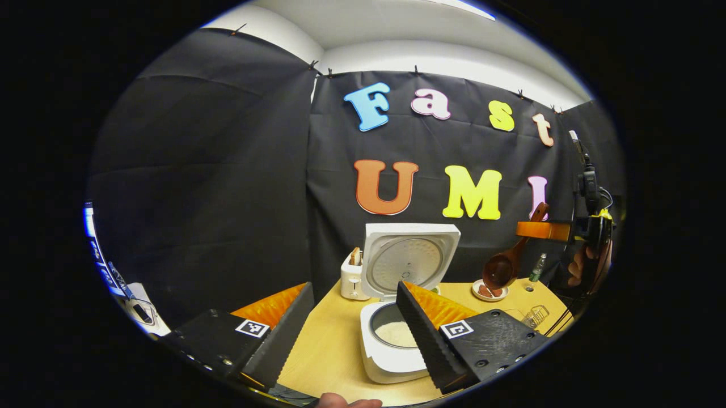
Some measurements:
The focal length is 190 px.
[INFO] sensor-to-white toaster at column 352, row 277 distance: 0.585 m
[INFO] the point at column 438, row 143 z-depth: 0.793 m
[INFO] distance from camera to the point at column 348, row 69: 0.803 m
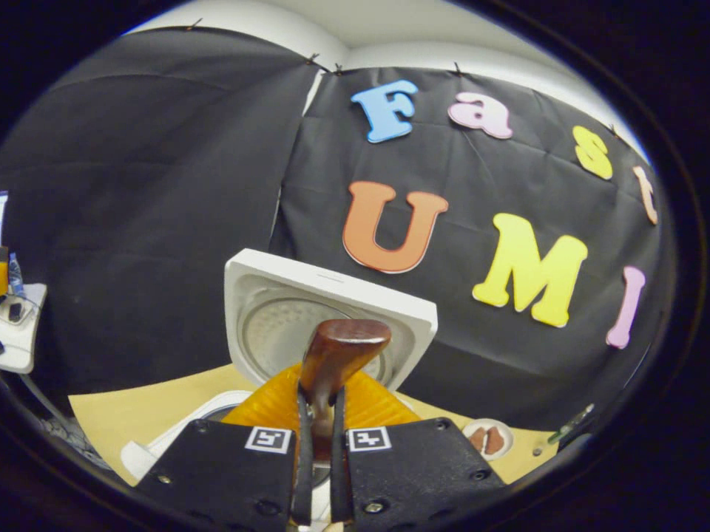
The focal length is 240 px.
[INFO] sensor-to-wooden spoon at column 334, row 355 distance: 0.081 m
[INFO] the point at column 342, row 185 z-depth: 0.788 m
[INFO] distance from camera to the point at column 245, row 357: 0.244 m
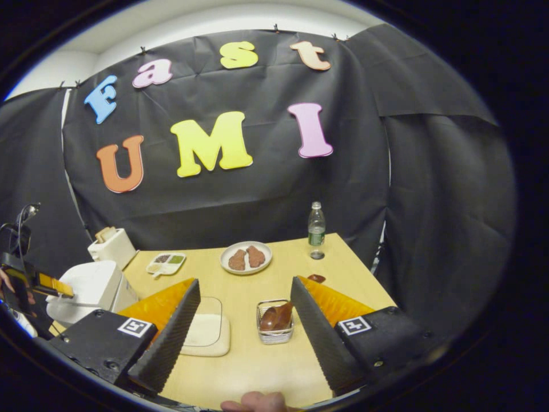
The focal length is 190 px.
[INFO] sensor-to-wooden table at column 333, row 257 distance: 0.625 m
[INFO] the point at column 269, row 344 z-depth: 0.301 m
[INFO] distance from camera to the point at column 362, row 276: 0.499 m
